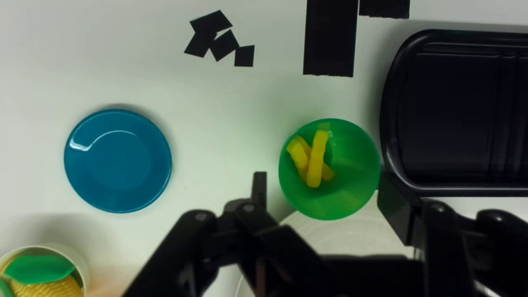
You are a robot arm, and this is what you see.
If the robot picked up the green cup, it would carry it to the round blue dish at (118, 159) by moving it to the left in the frame.
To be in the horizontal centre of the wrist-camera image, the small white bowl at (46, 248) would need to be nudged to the right.
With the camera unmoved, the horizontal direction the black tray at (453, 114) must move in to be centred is left.
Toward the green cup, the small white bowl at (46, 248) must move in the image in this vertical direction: up.
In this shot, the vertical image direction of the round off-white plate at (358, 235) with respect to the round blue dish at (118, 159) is down.
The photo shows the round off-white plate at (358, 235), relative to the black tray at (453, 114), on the left.
